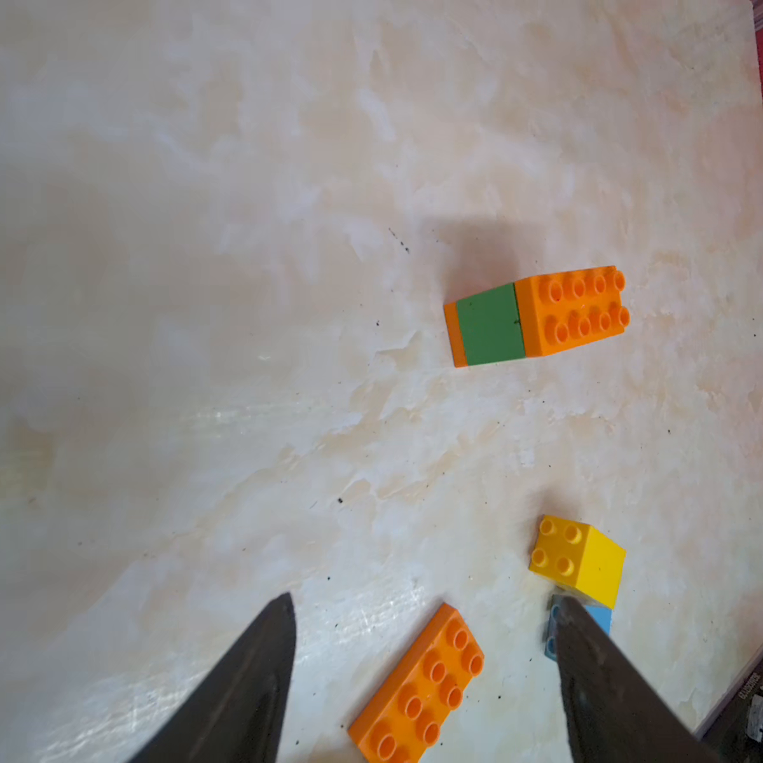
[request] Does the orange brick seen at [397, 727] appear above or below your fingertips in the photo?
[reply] below
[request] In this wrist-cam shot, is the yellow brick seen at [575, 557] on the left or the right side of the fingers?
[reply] right
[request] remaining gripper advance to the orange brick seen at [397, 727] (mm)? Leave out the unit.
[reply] 35
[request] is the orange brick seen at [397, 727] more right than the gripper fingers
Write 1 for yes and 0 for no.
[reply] 0
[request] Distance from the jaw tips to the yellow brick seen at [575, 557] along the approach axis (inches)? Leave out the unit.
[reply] 4
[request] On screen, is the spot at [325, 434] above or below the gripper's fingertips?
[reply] above
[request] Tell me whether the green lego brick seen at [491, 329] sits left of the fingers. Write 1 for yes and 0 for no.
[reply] 0
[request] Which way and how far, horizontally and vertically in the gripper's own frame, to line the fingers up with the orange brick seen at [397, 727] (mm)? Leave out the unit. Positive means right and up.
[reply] (-12, -116)
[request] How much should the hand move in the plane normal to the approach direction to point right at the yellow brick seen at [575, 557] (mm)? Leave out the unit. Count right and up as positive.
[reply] (80, -97)
